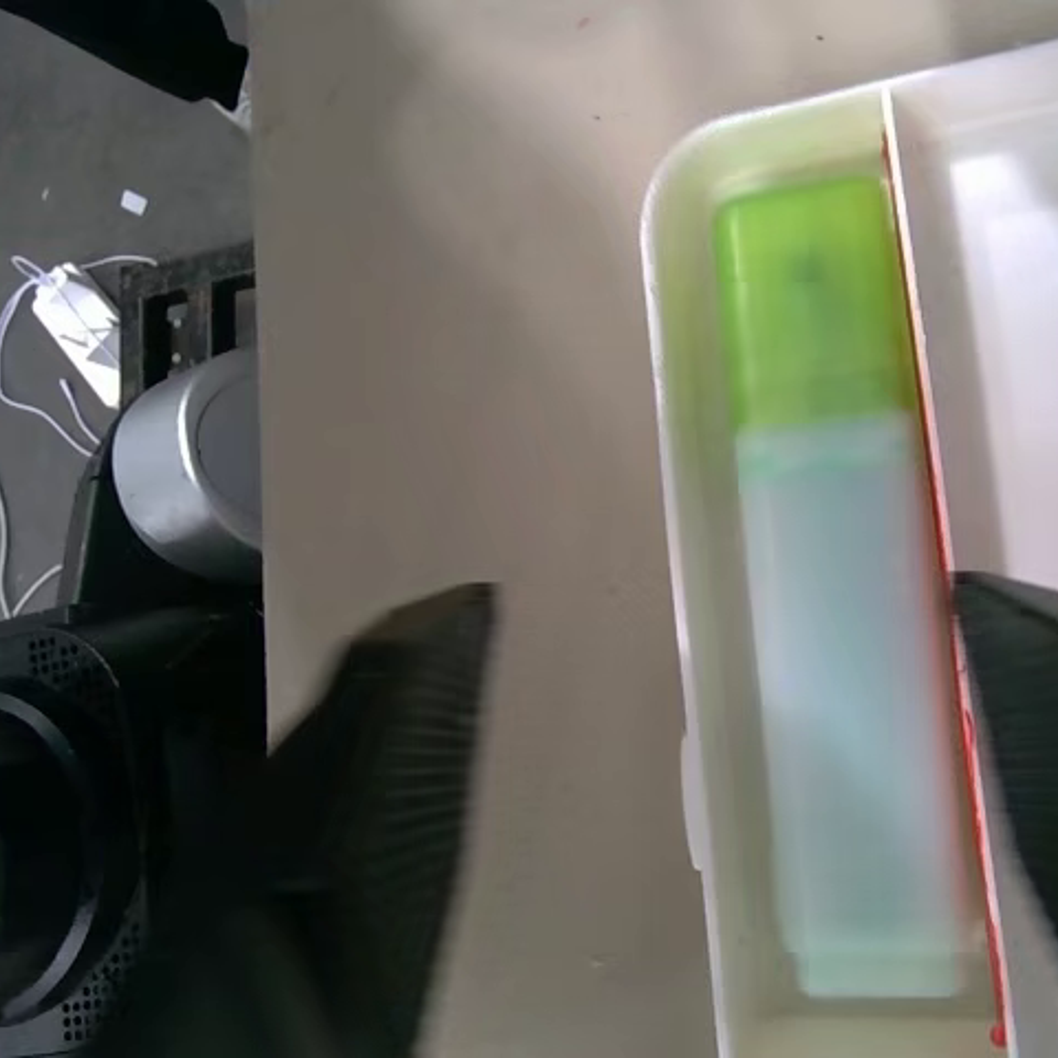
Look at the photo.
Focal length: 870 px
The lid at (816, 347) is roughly 0.029m across.
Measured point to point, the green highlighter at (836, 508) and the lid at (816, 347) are 0.026m apart.
